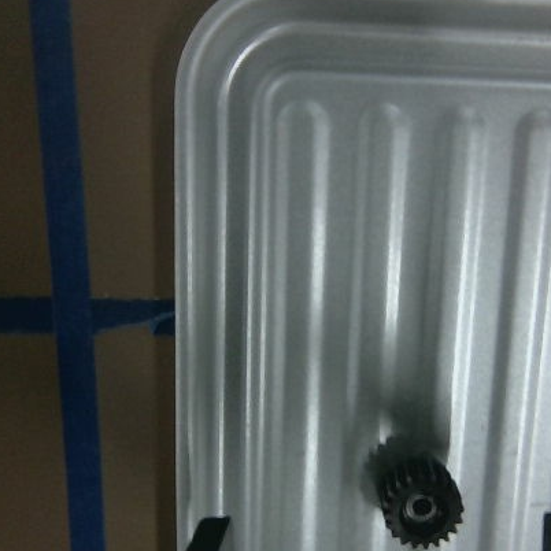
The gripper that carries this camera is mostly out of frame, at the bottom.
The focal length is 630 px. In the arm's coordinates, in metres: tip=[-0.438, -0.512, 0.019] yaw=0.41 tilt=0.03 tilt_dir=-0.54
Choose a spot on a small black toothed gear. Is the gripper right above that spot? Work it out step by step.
Small black toothed gear: at (420, 496)
Where the gripper would land: (383, 527)
Gap right in the image ~ 0.010 m
Gap up in the image ~ 0.009 m
Image right, in the arm's axes = (cos(yaw), sin(yaw)) = (cos(0.41), sin(0.41)) = (0.917, 0.399)
Image up, in the arm's axes = (-sin(yaw), cos(yaw)) = (-0.399, 0.917)
Move = gap right * image right + gap up * image up = 0.010 * (0.917, 0.399) + 0.009 * (-0.399, 0.917) = (0.006, 0.012) m
New position = tip + move = (-0.438, -0.512) + (0.006, 0.012) = (-0.432, -0.500) m
Length of the move = sqrt(0.006**2 + 0.012**2) = 0.013 m
Lined up (within 0.02 m)? 0.013 < 0.02, so yes
